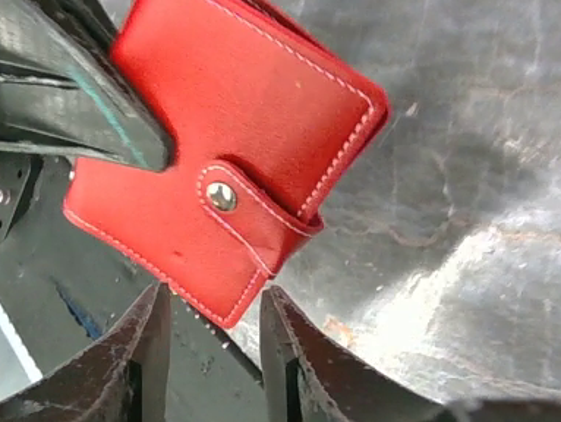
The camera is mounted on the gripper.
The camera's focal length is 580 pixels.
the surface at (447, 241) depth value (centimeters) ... 20.6
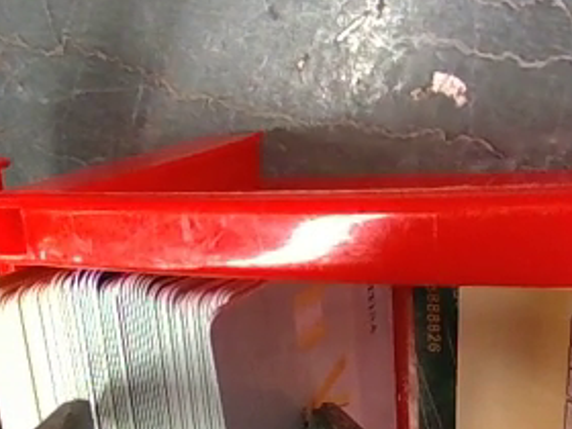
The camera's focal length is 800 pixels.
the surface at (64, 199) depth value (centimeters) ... 11.7
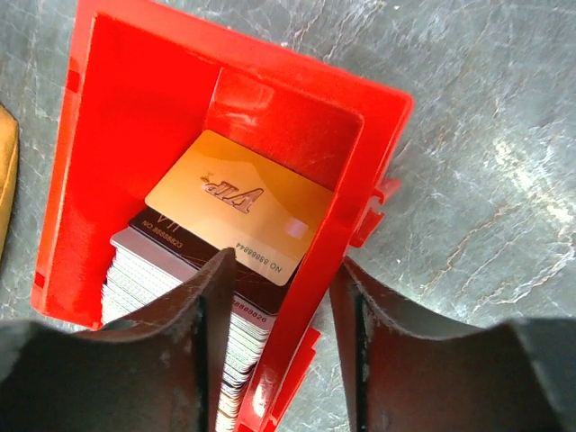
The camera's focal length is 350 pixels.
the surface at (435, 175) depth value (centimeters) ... 16.0
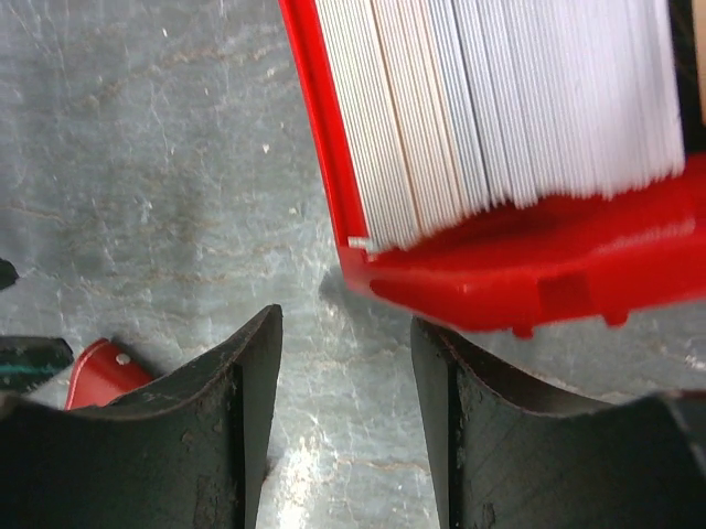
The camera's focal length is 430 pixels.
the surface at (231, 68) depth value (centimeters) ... 16.4
